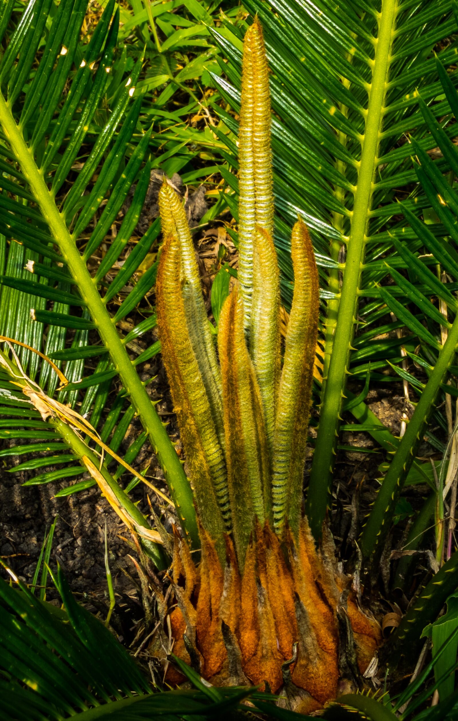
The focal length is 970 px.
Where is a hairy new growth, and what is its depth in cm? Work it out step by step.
Position in the image: (254, 161)
Edge pixels: (250, 336), (256, 18)
Size in pixels = √((256 − 250)² + (336 − 18)²) = 318 px
Actual size ≈ 22.9 cm
Depth = focal length × actual size / size in pixels = 970 × 22.9 / 318 = 69.9 cm
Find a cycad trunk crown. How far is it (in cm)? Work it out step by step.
Position in the image: (247, 443)
Edge pixels: (252, 24), (262, 680)
Size in pixels = √((262 − 252)² + (680 − 24)²) = 656 px
Actual size ≈ 48.1 cm
Depth = focal length × actual size / size in pixels = 970 × 48.1 / 656 = 71.1 cm
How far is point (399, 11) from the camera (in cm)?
79.9
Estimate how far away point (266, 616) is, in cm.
70.4
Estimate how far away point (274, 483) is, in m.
0.732
